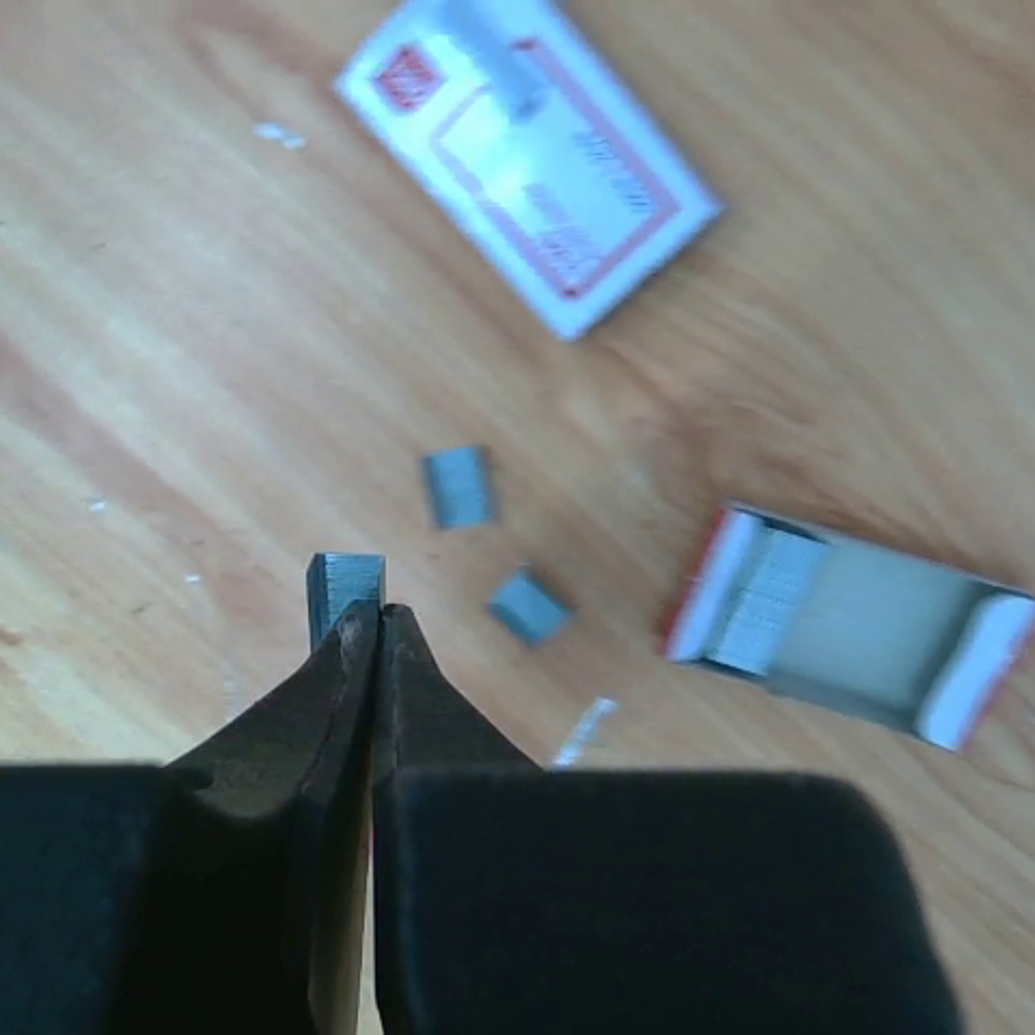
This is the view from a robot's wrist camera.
Prompt: At what distance from the camera does the red label seen at (x=410, y=76) appear?
A: 0.056 m
B: 0.160 m
C: 0.095 m
D: 0.033 m
Response: B: 0.160 m

Prompt: The red label seen at (x=410, y=76) — how wide is it in reality?
Response: 0.010 m

